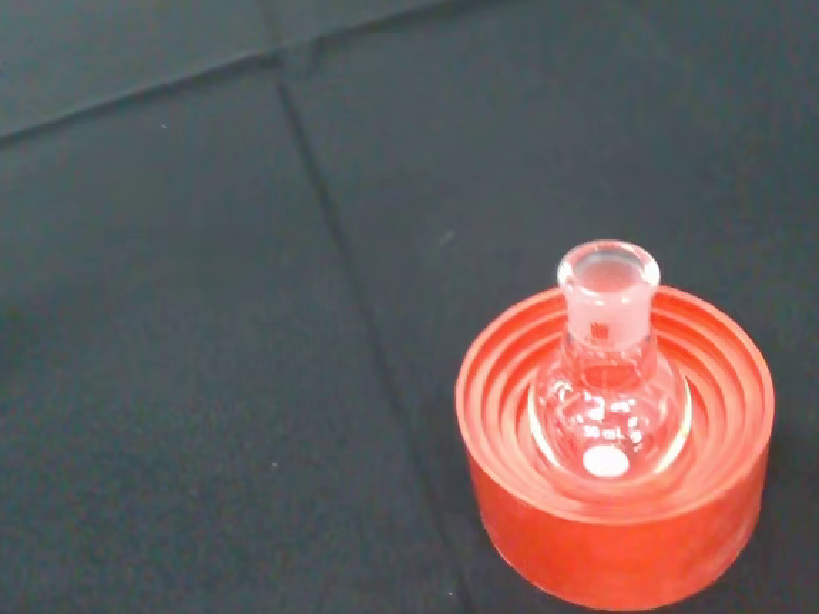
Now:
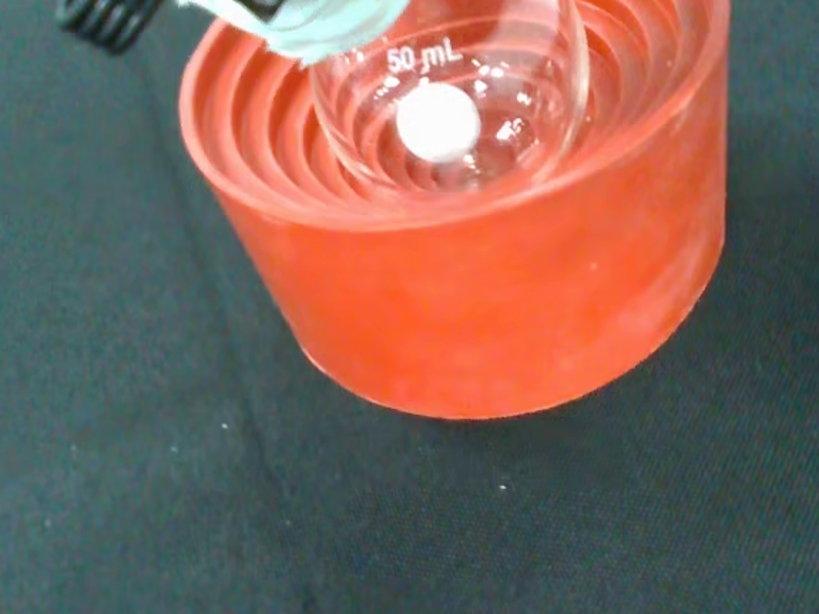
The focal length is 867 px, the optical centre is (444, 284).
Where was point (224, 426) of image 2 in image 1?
[450, 594]
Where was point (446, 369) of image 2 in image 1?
[598, 586]
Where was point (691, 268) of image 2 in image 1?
[741, 536]
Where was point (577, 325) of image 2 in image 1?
[676, 571]
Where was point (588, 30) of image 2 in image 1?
[688, 383]
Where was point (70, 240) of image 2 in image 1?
[331, 442]
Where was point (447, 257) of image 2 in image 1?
[617, 539]
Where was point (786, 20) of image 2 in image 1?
[806, 346]
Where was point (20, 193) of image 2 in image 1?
[291, 399]
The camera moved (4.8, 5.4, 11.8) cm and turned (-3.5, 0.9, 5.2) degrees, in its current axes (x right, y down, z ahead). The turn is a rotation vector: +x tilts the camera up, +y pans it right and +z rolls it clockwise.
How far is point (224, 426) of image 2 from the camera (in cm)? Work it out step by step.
Same point in image 1: (450, 594)
Lens distortion: small
Corrected for the turn = (450, 594) rotated by (3.5, -0.9, -5.2) degrees = (462, 534)
Shift in x = 462 - 224 = 238 px
Pixels from centre = 462 - 444 = 18 px
Depth = (focal length * move right - pixels from centre * move ahead) / shift = (867 * 4.8 - 18 * 11.8) / 238 = (4161.6 - 212.4) / 238 = 3949.2 / 238 = 16.6 cm
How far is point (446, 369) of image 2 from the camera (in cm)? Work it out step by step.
Same point in image 1: (598, 586)
Lens distortion: small
Corrected for the turn = (598, 586) rotated by (3.5, -0.9, -5.2) degrees = (605, 513)
Shift in x = 605 - 446 = 159 px
Pixels from centre = 605 - 444 = 161 px
Depth = (focal length * move right - pixels from centre * move ahead) / shift = (867 * 4.8 - 161 * 11.8) / 159 = (4161.6 - 1899.8) / 159 = 2261.8 / 159 = 14.2 cm
